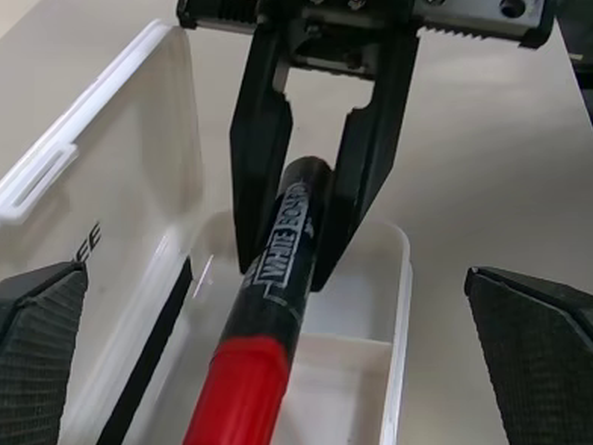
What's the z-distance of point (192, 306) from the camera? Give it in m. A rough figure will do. Maybe 0.25 meters.
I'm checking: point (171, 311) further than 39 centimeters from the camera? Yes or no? no
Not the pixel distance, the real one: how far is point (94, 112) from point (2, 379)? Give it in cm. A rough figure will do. Looks like 12 centimeters.
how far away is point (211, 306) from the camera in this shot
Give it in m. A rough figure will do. The depth is 0.25 meters.
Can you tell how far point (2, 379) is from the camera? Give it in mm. Looks like 64 millimeters.
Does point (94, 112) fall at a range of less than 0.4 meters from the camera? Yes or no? yes
